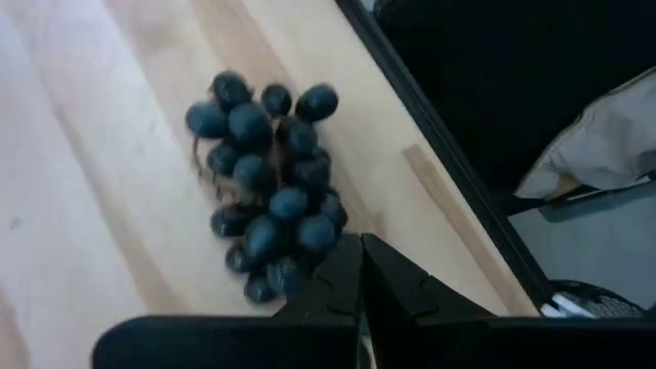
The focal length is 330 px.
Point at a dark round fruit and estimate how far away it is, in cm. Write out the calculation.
Pixel: (318, 101)
Edge pixels: (303, 118), (332, 89)
Apparent span = √((332 - 303)² + (118 - 89)²) = 41 px
True span ≈ 2.0 cm
Depth = focal length × true span / apparent span = 330 × 2.0 / 41 = 16.1 cm
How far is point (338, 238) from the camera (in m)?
0.148
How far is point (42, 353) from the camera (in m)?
0.136
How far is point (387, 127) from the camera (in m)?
0.216
